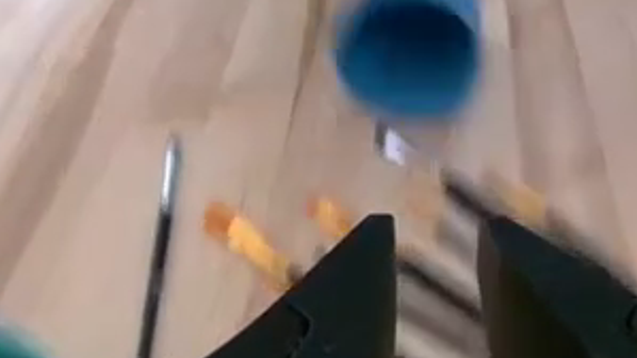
Measured in 3D, the distance from point <418, 126> to point <254, 43> is 12.9 centimetres.
From where the picture was taken, point <254, 43> is about 45.5 centimetres away.
The camera sees point <288, 167> at a depth of 37.9 centimetres.
